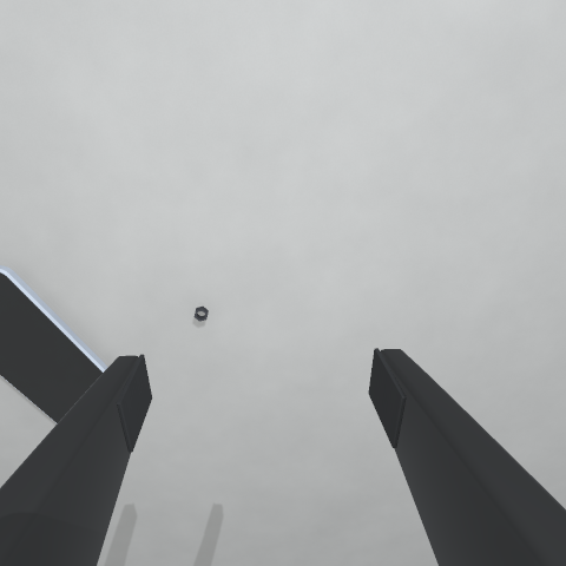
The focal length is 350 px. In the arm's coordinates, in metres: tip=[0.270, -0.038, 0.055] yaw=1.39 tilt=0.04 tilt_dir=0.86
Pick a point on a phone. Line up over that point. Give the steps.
Phone: at (21, 340)
Spot straight below the gripper: (246, 231)
Gap right in the picture ≈ -0.174 m
Gap up in the picture ≈ -0.076 m
Picture right, in the arm's axes = (cos(yaw), sin(yaw)) = (cos(1.39), sin(1.39)) = (0.180, 0.984)
Picture up, in the arm's axes = (-sin(yaw), cos(yaw)) = (-0.984, 0.180)
Move = gap right × picture right + gap up × picture up = -0.174 × (0.180, 0.984) + (-0.076) × (-0.984, 0.180) = (0.043, -0.185) m
New position = tip + move = (0.270, -0.038) + (0.043, -0.185) = (0.313, -0.223) m
Length of the move = √(0.043² + (-0.185)²) = 0.190 m
Lined up already (within 0.02 m)? 0.190 ≥ 0.02, so no
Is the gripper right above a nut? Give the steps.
Nut: at (201, 317)
Spot straight below the gripper: (246, 231)
Gap right in the picture ≈ -0.037 m
Gap up in the picture ≈ -0.066 m
Picture right, in the arm's axes = (cos(yaw), sin(yaw)) = (cos(1.39), sin(1.39)) = (0.180, 0.984)
Picture up, in the arm's axes = (-sin(yaw), cos(yaw)) = (-0.984, 0.180)
Move = gap right × picture right + gap up × picture up = -0.037 × (0.180, 0.984) + (-0.066) × (-0.984, 0.180) = (0.058, -0.048) m
New position = tip + move = (0.270, -0.038) + (0.058, -0.048) = (0.328, -0.086) m
Length of the move = √(0.058² + (-0.048)²) = 0.075 m
Lined up (within 0.02 m)? 0.075 ≥ 0.02, so no
